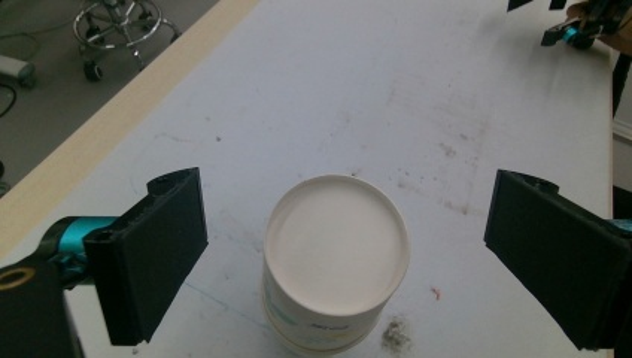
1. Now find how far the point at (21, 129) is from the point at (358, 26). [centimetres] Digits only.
126.4
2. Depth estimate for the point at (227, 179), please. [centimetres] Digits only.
33.6
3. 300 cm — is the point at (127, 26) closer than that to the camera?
Yes.
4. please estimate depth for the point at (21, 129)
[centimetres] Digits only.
111.7
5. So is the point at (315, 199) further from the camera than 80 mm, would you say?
Yes.
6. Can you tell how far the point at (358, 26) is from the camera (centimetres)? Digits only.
47.4
